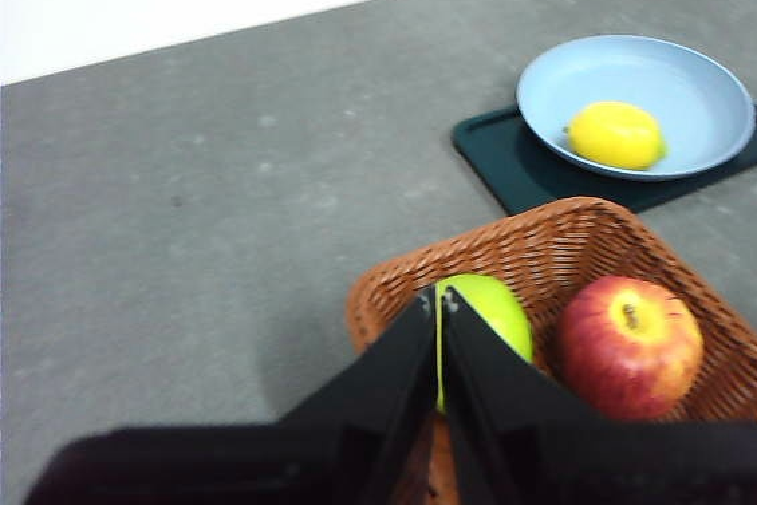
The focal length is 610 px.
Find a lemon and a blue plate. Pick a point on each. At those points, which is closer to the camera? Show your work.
Lemon: at (611, 133), depth ~ 48.4 cm
Blue plate: at (704, 110), depth ~ 57.3 cm
Compare the depths: 48.4 < 57.3
Closer to the camera: lemon
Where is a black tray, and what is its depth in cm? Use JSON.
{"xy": [523, 173], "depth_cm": 52.8}
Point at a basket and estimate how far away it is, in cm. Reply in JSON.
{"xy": [549, 249], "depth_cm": 41.3}
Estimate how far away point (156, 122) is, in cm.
61.0
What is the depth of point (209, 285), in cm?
45.3
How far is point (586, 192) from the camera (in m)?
0.51
